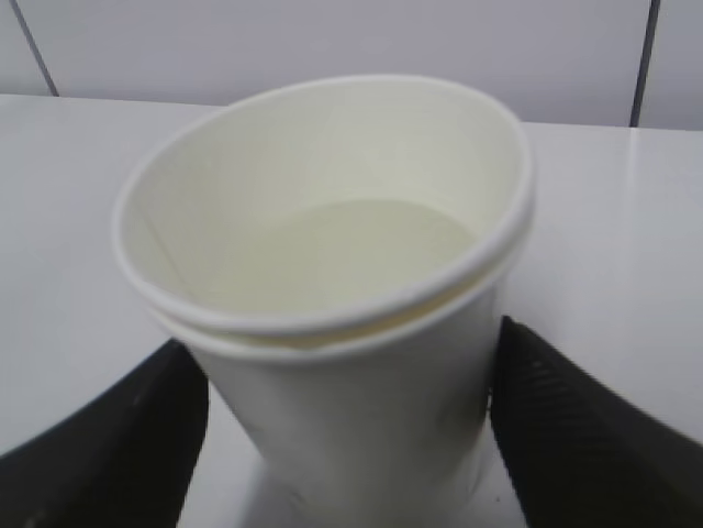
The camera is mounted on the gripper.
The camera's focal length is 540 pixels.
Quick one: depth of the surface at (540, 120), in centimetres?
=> Maybe 29cm.
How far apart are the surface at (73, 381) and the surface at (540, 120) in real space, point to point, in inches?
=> About 10in.
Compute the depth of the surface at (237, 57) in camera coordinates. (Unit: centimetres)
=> Close to 35cm.
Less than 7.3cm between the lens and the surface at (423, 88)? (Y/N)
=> N
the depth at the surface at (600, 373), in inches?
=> 6in, roughly.
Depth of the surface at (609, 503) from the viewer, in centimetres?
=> I'd say 8cm.
